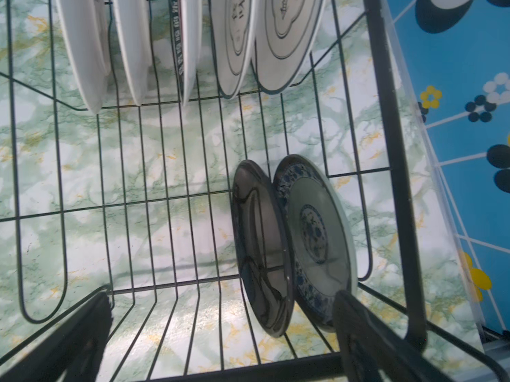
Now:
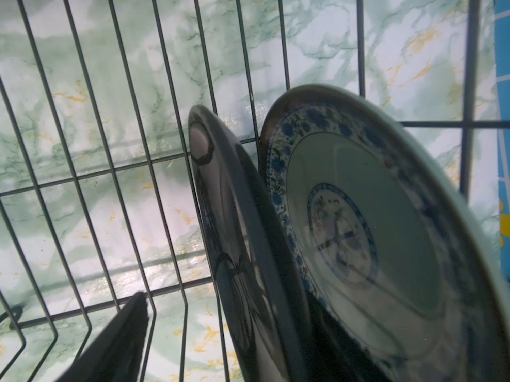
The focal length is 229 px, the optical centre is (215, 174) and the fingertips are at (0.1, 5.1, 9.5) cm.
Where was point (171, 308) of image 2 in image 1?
[208, 302]
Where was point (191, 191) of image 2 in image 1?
[231, 215]
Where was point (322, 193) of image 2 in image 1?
[306, 209]
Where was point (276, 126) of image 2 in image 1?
[281, 176]
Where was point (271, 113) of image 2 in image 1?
[278, 169]
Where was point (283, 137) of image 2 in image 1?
[285, 182]
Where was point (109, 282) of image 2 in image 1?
[173, 271]
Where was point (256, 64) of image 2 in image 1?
[271, 145]
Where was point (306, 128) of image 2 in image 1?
[295, 176]
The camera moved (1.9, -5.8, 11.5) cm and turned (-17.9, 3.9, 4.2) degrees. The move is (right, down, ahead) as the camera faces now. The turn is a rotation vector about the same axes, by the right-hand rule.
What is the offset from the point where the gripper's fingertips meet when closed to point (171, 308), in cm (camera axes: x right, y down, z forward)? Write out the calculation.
In image 1: (208, 302)
Lens distortion: small
Corrected for the turn = (208, 302) rotated by (17.9, -3.9, -4.2) degrees = (200, 221)
Disparity in y = 221 - 308 = -87 px
Pixels from centre = 221 - 174 = 47 px
Depth = (focal length × move down - pixels from centre × move ahead) / disparity = (229 × (-5.8) - 47 × 11.5) / (-87) = (-1328.2 - 540.5) / (-87) = -1868.7 / (-87) = 21.5 cm
Right of the camera ≈ -4.1 cm
Down from the camera ≈ 11.8 cm
From the fingertips = (right, down, depth) - fingertips = (-4.1, 11.8, 21.5) - (0.1, 5.1, 9.5) = (-4.2, 6.7, 12.0) cm
Would the fingertips close on that exact spot? no
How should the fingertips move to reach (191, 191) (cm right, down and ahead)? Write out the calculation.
In image 1: (231, 215)
Lens distortion: small
Corrected for the turn = (231, 215) rotated by (17.9, -3.9, -4.2) degrees = (216, 142)
Disparity in y = 142 - 191 = -49 px
Pixels from centre = 142 - 174 = -32 px
Depth = (focal length × move down - pixels from centre × move ahead) / disparity = (229 × (-5.8) - (-32) × 11.5) / (-49) = (-1328.2 - (-368)) / (-49) = -960.2 / (-49) = 19.6 cm
Right of the camera ≈ -2.0 cm
Down from the camera ≈ 1.3 cm
From the fingertips = (right, down, depth) - fingertips = (-2.0, 1.3, 19.6) - (0.1, 5.1, 9.5) = (-2.1, -3.8, 10.1) cm
Would the fingertips close on that exact spot? no
